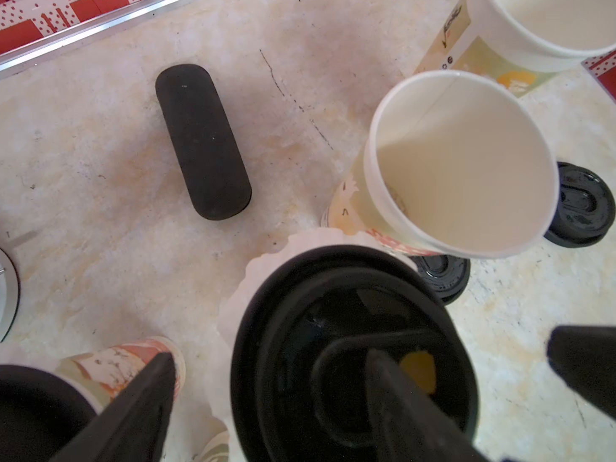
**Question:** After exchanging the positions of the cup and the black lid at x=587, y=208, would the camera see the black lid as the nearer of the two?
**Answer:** Yes.

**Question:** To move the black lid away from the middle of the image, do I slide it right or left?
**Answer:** Right.

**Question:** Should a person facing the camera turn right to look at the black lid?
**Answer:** No.

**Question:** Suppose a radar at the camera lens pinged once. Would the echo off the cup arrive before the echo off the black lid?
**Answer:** Yes.

